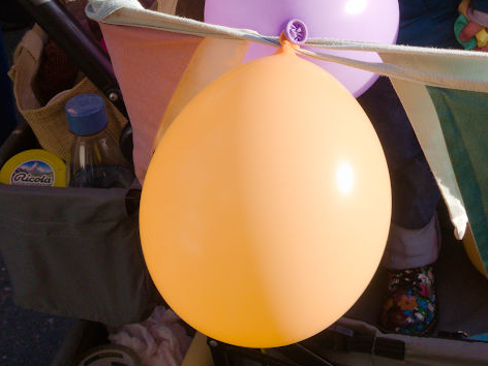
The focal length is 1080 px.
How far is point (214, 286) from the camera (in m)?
0.834
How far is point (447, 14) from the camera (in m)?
1.333
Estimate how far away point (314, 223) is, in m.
0.829
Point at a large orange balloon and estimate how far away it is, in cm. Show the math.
Position in the image: (266, 205)
Edges: (233, 343), (299, 58)
Size in pixels = √((299 - 233)² + (343 - 58)²) = 293 px
Physical size ≈ 22.9 cm
Depth = focal length × physical size / size in pixels = 1080 × 22.9 / 293 = 84.4 cm
